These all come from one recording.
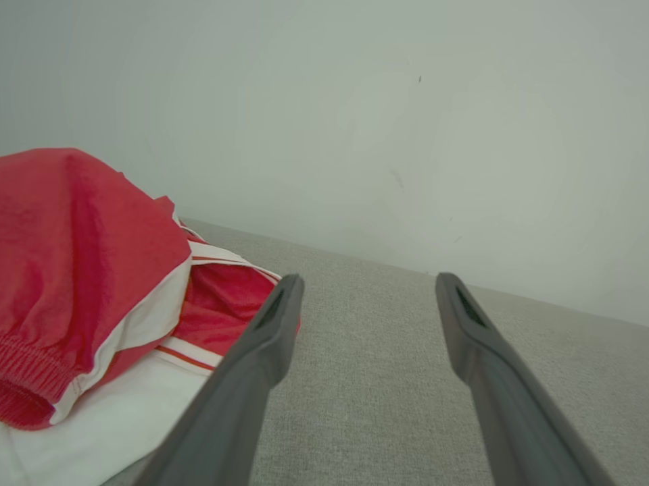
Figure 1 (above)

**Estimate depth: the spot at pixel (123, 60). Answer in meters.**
0.535

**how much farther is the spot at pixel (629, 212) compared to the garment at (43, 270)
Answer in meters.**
0.433

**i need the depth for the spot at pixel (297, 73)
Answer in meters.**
0.533

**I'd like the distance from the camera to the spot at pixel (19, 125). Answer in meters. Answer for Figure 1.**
0.580

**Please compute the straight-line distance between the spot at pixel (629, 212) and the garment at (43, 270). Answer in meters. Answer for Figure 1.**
0.888

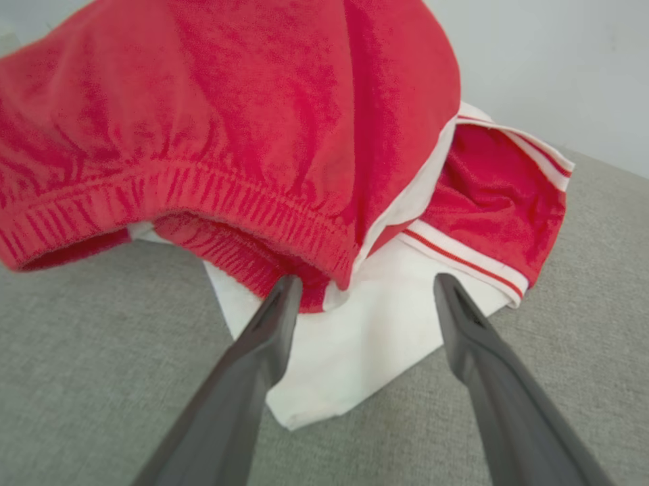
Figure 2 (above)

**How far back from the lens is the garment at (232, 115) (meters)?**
0.104

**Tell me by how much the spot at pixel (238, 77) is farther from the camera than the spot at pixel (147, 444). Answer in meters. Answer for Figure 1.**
0.361

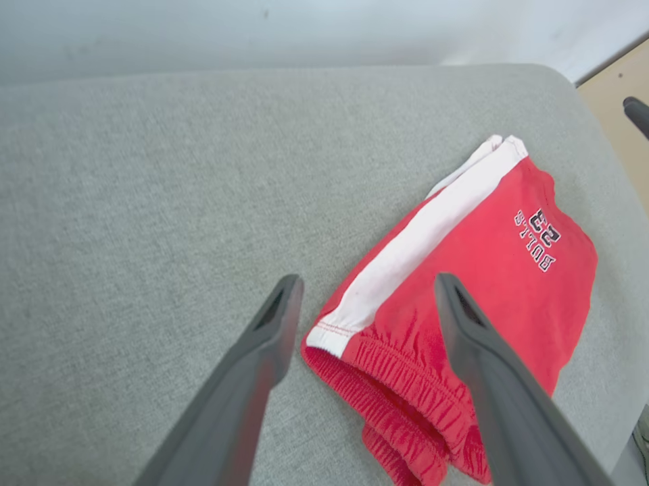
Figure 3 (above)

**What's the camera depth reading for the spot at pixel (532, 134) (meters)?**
0.396

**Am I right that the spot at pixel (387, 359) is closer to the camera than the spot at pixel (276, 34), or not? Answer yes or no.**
yes

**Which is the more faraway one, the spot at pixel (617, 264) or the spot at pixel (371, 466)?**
spot at pixel (617, 264)

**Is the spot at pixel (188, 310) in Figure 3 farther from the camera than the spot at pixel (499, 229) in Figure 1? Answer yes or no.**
no

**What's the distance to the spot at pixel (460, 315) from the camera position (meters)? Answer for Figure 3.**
0.080

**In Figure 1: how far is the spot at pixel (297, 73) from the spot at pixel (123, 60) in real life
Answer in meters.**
0.264

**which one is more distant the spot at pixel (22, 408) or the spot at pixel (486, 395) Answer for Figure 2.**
spot at pixel (22, 408)

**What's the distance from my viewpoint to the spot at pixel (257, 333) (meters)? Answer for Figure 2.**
0.082

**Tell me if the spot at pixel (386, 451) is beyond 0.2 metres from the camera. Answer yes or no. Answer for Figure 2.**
no

